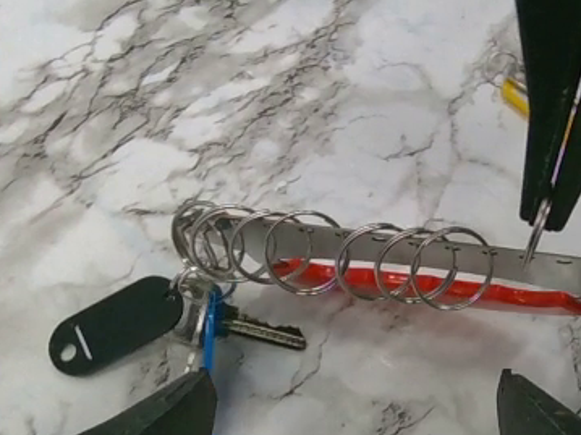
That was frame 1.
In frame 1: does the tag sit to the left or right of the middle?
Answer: Left.
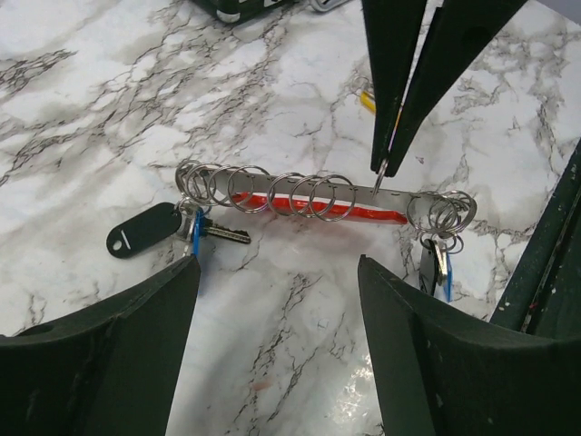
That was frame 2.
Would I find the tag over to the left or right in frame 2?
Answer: Left.
